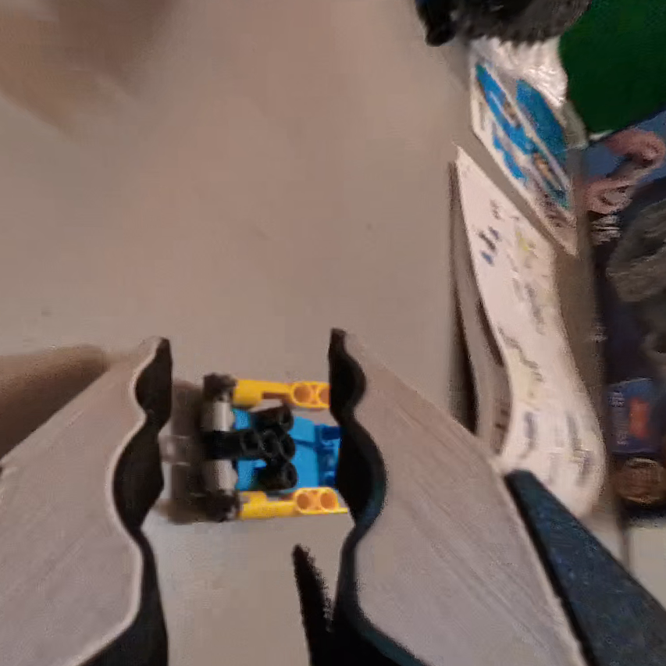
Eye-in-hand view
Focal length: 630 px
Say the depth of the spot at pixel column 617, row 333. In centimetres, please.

The camera is separated from the spot at pixel column 617, row 333 by 51.2 cm.

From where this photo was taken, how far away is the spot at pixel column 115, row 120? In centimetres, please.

The camera is separated from the spot at pixel column 115, row 120 by 17.4 cm.

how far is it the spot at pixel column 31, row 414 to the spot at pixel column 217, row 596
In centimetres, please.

The real-world distance between the spot at pixel column 31, row 414 and the spot at pixel column 217, row 596 is approximately 7.1 cm.

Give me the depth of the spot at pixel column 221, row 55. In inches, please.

The distance between the lens and the spot at pixel column 221, row 55 is 8.6 in.

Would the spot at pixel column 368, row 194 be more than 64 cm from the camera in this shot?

no

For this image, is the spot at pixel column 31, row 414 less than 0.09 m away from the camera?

no

